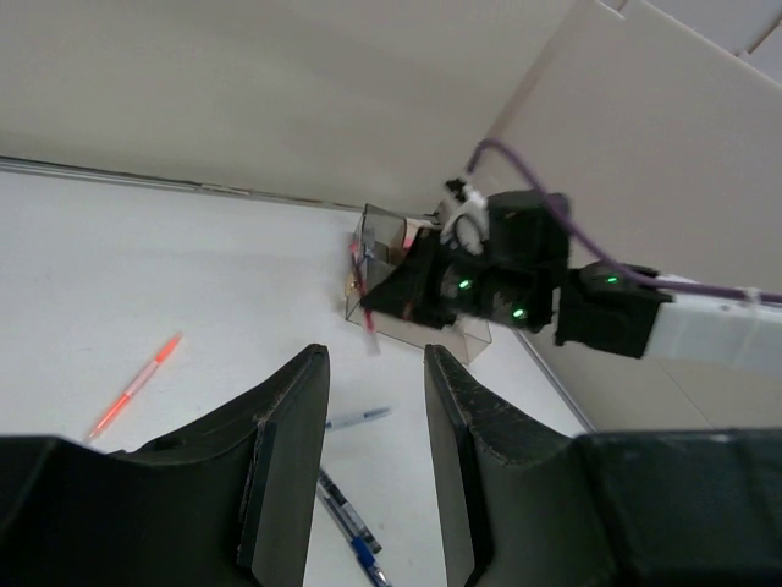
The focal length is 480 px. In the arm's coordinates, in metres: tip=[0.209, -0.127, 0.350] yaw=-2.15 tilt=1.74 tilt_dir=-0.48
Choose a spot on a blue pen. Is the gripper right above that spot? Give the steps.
Blue pen: at (364, 557)
Spot straight below the gripper: below the picture
Offset right in the picture ≈ 0.166 m
Offset up in the picture ≈ 0.093 m
Picture right, in the arm's axes = (cos(yaw), sin(yaw)) = (cos(-2.15), sin(-2.15)) = (-0.547, -0.837)
Picture up, in the arm's axes = (-sin(yaw), cos(yaw)) = (0.837, -0.547)
Move = offset right × picture right + offset up × picture up = 0.166 × (-0.547, -0.837) + 0.093 × (0.837, -0.547) = (-0.013, -0.190) m
Goal = tip + move = (0.209, -0.127) + (-0.013, -0.190) = (0.196, -0.317) m
Length of the move = √((-0.013)² + (-0.190)²) = 0.190 m
Lined up (within 0.02 m)? 0.190 ≥ 0.02, so no
